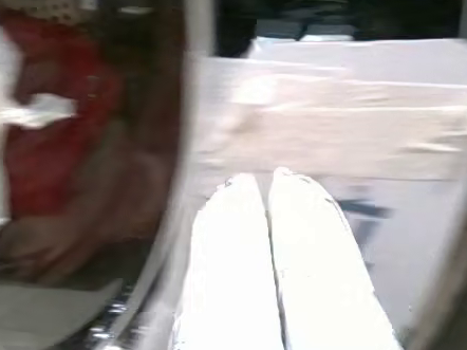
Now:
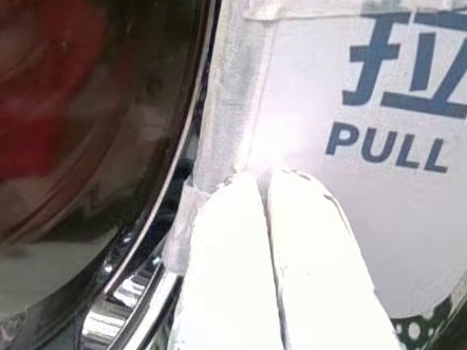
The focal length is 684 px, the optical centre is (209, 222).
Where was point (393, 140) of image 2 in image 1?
hidden
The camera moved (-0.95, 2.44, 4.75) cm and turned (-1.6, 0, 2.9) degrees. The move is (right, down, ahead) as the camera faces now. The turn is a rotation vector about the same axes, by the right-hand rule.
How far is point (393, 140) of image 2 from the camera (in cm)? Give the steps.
Match in image 1: hidden, so can't triangulate
Estimated depth ≈ 13.7 cm
